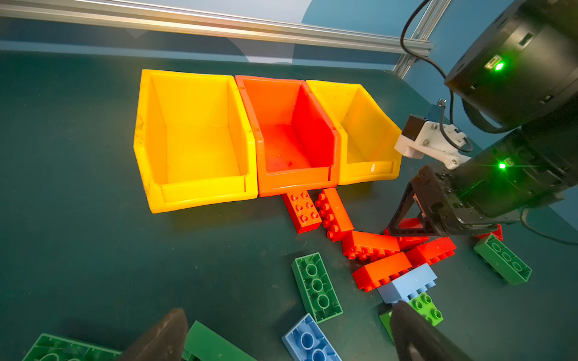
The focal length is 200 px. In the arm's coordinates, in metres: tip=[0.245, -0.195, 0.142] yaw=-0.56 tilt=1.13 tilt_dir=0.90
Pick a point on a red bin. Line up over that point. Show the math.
Red bin: at (293, 184)
Going straight down, the gripper lands at: (251, 340)
Gap right in the image: about 0.037 m
Gap up in the image: about 0.158 m
Image right, in the arm's axes = (cos(yaw), sin(yaw)) = (cos(-0.56), sin(-0.56)) = (0.847, -0.531)
Image up, in the arm's axes = (-sin(yaw), cos(yaw)) = (0.531, 0.847)
Move = gap right * image right + gap up * image up = 0.037 * (0.847, -0.531) + 0.158 * (0.531, 0.847) = (0.115, 0.114) m
Goal = tip + move = (0.245, -0.195) + (0.115, 0.114) = (0.360, -0.081) m
Length of the move = sqrt(0.115^2 + 0.114^2) = 0.162 m
Lined up already (within 0.02 m)? 0.162 >= 0.02, so no
